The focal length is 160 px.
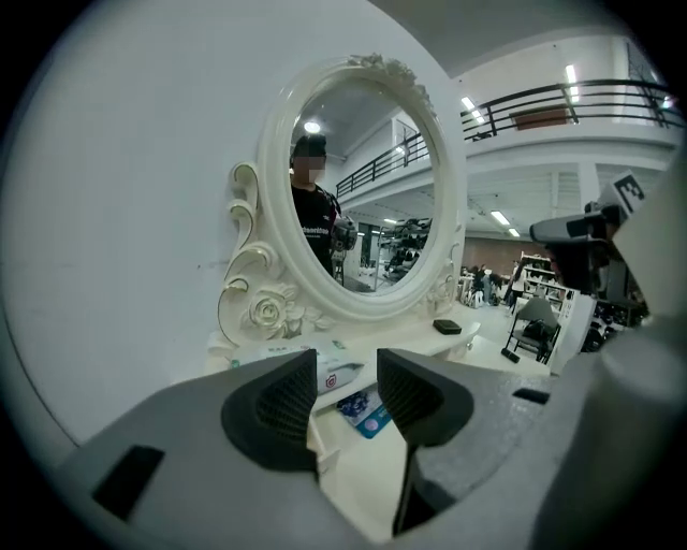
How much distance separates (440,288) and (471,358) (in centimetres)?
25.4

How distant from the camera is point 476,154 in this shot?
5.636 feet

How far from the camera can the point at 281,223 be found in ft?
0.78

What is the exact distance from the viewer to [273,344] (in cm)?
23.8

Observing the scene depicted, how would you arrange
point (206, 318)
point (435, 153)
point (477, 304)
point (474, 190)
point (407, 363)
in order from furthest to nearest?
1. point (477, 304)
2. point (474, 190)
3. point (435, 153)
4. point (206, 318)
5. point (407, 363)

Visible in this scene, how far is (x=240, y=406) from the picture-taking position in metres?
0.04

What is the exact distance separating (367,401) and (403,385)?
29.3 centimetres

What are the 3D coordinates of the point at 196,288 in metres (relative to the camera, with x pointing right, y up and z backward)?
(-0.243, -0.026, -0.209)

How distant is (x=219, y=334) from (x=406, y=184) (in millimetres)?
4244

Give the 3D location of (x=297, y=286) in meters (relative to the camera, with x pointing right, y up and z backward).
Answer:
(-0.082, -0.023, -0.270)

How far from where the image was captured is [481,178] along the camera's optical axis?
2044 mm

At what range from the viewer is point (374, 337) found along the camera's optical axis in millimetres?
374

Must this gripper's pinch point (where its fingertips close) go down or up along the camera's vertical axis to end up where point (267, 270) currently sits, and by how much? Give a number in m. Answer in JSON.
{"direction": "up", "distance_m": 0.058}

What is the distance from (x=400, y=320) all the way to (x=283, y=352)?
0.31 metres

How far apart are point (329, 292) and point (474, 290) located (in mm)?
5835

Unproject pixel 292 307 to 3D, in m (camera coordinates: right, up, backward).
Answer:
(-0.095, -0.063, -0.279)

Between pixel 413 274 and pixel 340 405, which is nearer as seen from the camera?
pixel 340 405

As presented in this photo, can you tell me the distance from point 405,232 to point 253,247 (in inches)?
152.43

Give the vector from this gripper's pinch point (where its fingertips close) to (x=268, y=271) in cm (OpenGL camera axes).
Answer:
(-13.1, 5.6, -13.6)

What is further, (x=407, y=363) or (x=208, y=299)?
(x=208, y=299)

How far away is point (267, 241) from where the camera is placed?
0.23 meters

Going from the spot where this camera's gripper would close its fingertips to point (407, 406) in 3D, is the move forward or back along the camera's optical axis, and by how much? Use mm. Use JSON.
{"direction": "back", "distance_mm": 46}

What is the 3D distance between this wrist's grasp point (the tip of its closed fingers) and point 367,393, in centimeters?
27.9

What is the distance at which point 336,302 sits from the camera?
0.30 m

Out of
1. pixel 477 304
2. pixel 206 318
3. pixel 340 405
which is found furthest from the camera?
pixel 477 304

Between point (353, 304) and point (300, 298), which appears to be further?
point (353, 304)

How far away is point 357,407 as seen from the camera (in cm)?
25.9
